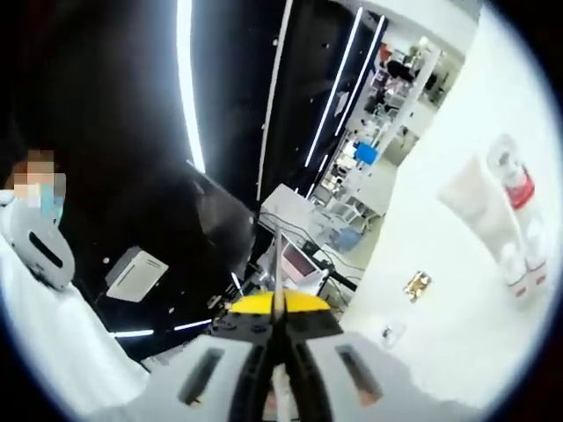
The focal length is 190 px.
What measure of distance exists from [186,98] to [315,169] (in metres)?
5.065

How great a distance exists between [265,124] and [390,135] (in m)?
2.069

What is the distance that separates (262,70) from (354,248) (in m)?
3.542

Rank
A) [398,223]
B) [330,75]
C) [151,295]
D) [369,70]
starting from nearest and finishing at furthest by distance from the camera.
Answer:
1. [398,223]
2. [151,295]
3. [330,75]
4. [369,70]

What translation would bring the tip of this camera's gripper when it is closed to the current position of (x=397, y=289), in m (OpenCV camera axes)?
(0.278, 0.142, 0.229)

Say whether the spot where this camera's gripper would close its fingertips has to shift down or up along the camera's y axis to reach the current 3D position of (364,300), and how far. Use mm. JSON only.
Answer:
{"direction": "down", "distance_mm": 226}

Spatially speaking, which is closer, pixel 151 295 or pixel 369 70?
pixel 151 295

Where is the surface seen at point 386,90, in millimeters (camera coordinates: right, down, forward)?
(2637, -2965, 3277)

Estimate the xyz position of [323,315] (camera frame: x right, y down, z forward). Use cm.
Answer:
(2.2, 5.3, 8.1)

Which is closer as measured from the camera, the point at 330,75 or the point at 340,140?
the point at 330,75

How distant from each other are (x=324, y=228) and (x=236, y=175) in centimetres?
226.1

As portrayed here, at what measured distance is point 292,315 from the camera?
8.1cm

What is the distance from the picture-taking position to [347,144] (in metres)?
5.444

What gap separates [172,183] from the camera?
6.693ft

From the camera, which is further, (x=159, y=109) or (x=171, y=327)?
(x=171, y=327)

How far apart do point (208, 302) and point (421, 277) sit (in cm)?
550.4

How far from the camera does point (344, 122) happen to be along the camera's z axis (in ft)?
17.826

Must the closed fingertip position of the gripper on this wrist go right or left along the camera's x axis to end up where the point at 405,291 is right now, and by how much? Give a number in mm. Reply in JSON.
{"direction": "right", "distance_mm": 276}

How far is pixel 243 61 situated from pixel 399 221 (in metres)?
2.456

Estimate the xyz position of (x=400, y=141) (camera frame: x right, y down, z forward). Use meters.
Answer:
(2.738, -1.560, 3.322)

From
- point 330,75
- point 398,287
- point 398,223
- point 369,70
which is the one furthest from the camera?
point 369,70

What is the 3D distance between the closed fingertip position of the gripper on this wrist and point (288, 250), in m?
0.619

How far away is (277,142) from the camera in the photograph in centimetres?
381.4

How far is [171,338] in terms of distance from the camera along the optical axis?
368.6 centimetres

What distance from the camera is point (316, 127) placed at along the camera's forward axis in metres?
4.813

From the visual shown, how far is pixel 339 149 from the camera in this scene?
5561mm

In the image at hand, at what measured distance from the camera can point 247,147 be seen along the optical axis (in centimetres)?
309.1
